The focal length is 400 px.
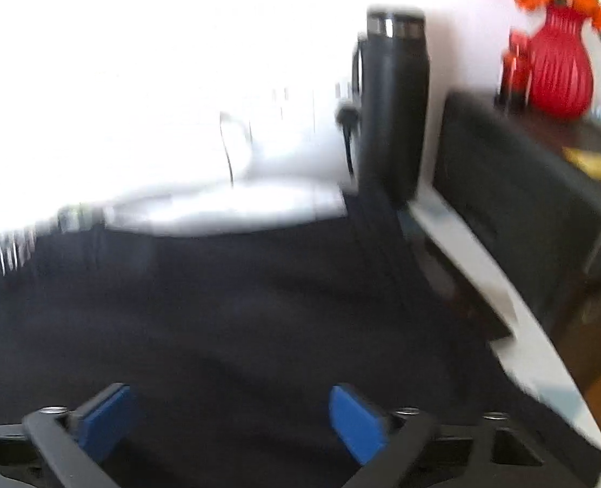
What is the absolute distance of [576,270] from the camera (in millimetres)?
325

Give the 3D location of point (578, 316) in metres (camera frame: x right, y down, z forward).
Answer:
(0.311, 0.065, 0.366)

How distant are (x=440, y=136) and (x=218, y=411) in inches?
18.11

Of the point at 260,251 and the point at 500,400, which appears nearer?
the point at 500,400

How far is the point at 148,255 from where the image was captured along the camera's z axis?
363 millimetres

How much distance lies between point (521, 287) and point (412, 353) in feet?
0.686

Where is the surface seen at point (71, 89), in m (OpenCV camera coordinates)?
(-0.265, -0.197, 0.410)

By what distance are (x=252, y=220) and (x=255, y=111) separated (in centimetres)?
17.4

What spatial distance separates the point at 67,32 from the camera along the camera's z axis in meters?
0.370

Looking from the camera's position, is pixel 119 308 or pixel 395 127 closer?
pixel 119 308

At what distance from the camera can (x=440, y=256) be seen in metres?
0.401

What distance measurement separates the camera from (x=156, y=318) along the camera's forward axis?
0.315 meters

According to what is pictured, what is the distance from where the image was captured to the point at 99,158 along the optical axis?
0.469 m

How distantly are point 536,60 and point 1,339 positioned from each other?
2.174ft

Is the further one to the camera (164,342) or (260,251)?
(260,251)

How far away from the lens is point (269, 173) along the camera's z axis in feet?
1.769

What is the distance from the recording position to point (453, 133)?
50.2 cm

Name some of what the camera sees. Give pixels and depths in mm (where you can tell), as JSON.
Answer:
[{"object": "black cabinet", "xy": [536, 208], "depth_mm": 372}, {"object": "red vase", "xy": [559, 62]}, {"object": "black bottle", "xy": [393, 100], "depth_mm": 434}]
